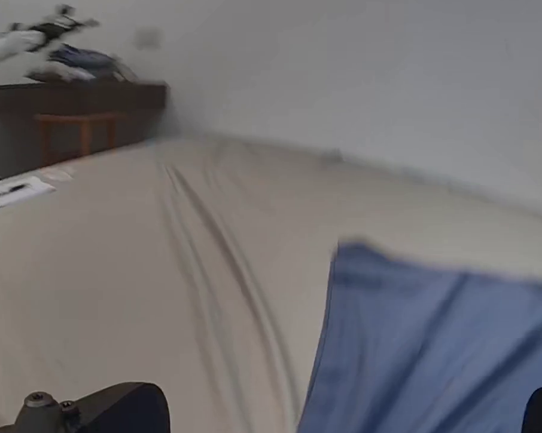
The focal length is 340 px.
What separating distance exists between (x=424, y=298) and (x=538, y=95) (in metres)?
1.301

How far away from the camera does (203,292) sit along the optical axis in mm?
449

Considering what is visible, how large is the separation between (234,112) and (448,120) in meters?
1.003

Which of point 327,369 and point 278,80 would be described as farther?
point 278,80

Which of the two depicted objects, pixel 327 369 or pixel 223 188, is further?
pixel 223 188

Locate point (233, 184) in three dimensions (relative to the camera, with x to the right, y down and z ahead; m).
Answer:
(-0.103, -0.084, 0.916)

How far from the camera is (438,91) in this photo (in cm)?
127.3

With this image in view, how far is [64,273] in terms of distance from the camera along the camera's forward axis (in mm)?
443

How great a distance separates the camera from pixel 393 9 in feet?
4.047

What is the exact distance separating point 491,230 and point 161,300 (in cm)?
84.2

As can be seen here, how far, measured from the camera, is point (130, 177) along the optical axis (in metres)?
0.873

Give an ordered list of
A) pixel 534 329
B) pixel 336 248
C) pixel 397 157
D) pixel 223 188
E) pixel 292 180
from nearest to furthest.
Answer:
pixel 534 329, pixel 336 248, pixel 223 188, pixel 292 180, pixel 397 157

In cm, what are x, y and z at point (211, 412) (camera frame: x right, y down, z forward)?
(-6.1, 17.6, 27.6)

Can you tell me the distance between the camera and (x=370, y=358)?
1.132ft

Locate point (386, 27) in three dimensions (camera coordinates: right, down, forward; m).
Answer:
(0.462, -0.831, 1.270)

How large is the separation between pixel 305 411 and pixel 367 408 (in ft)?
0.198

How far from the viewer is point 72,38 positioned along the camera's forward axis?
1880 millimetres

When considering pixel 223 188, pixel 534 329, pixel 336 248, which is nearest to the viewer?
pixel 534 329

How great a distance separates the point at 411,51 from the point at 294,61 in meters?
0.526

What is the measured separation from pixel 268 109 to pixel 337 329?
1342 mm

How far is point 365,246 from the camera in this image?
0.620 m

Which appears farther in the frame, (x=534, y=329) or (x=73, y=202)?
(x=73, y=202)

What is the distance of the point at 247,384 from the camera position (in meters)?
0.311
